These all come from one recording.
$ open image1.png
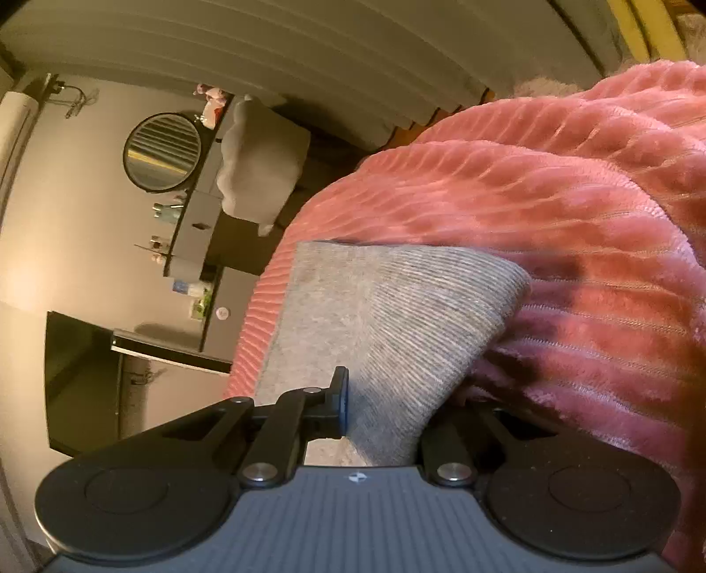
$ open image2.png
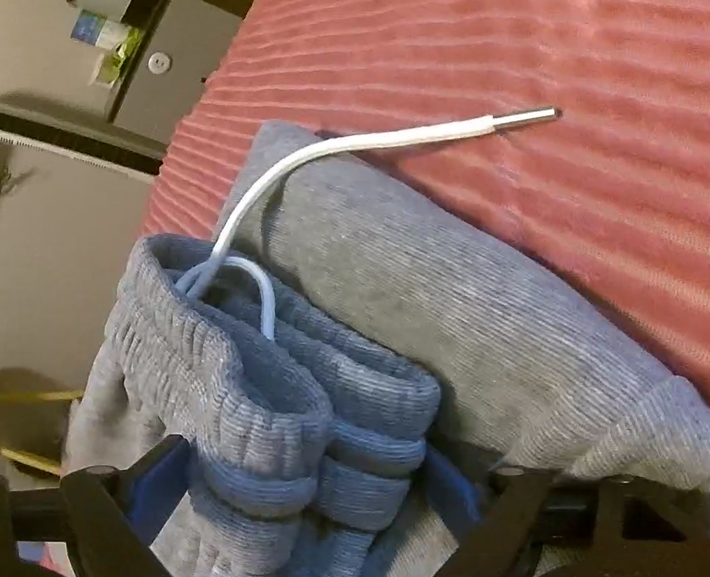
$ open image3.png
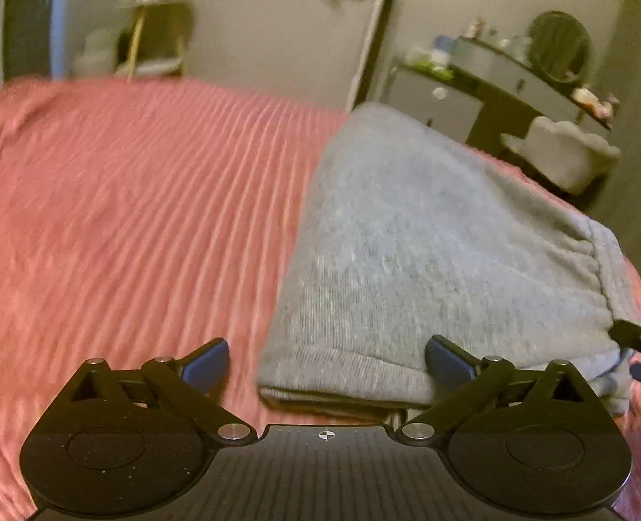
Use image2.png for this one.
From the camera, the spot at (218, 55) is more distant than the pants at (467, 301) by 1.149 meters.
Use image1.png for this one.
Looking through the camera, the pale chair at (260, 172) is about 1.175 meters away.
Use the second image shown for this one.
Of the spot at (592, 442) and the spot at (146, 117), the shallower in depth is the spot at (592, 442).
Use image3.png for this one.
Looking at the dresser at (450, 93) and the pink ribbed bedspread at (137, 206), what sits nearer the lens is the pink ribbed bedspread.
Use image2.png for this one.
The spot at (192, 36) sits 1.224 meters from the camera.
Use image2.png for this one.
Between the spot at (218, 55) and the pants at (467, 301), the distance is 1.378 meters.
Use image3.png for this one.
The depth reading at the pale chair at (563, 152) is 0.998 meters.
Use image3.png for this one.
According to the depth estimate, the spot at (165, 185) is 0.275 meters from the camera.
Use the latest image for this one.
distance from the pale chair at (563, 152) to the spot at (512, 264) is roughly 1.296 meters
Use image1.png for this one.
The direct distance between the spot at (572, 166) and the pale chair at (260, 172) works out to 1.249 meters.
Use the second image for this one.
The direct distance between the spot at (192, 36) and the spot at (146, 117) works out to 0.258 meters.
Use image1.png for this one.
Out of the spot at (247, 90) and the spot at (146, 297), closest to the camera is the spot at (247, 90).
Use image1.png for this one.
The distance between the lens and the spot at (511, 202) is 0.145 meters.
